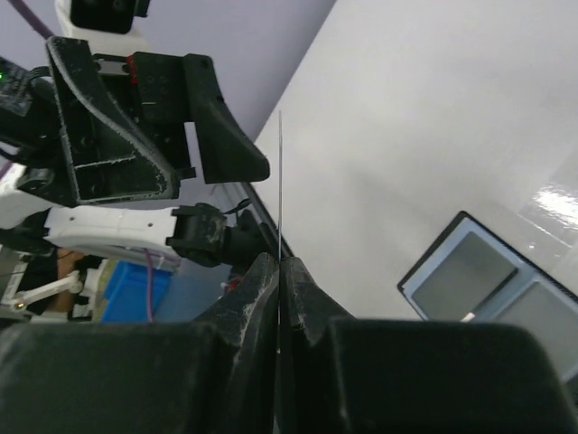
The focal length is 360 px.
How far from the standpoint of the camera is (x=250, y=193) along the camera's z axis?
0.687 m

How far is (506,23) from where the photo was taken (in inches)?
14.30

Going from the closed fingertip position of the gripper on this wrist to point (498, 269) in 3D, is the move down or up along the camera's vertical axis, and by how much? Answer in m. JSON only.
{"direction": "down", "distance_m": 0.027}

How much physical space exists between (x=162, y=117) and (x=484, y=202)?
287mm

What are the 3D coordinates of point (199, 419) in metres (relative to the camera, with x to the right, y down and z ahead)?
(-0.008, 0.018, 0.030)

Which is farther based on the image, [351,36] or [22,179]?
[351,36]

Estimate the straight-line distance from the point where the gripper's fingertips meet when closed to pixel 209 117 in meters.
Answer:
0.142

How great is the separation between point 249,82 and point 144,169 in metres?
0.615

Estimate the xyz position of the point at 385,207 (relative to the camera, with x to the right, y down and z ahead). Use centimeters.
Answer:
(11.6, -0.8, 41.7)

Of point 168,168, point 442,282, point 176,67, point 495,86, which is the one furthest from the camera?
point 495,86

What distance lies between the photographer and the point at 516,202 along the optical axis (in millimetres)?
303

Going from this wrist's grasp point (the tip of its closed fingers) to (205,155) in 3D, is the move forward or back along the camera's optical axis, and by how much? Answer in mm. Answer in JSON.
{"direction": "forward", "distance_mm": 111}

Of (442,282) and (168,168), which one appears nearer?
(168,168)

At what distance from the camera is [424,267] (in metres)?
0.343

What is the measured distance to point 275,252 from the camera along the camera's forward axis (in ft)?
1.895

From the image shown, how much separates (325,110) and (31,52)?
0.503 meters

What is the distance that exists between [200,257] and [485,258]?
384 millimetres

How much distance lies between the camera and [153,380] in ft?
0.097

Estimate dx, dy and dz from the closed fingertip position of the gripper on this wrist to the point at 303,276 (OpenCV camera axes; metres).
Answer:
(0.008, 0.000, -0.040)

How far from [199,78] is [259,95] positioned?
0.542 m

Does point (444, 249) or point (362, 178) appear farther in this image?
point (362, 178)

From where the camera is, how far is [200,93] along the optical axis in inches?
10.04

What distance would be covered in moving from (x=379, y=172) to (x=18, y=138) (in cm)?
36.4

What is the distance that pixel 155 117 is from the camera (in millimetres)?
249

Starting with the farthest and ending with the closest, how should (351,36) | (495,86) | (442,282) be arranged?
(351,36) → (495,86) → (442,282)

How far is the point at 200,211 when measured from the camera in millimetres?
537

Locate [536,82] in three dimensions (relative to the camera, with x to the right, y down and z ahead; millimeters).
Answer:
(228, -120, 320)
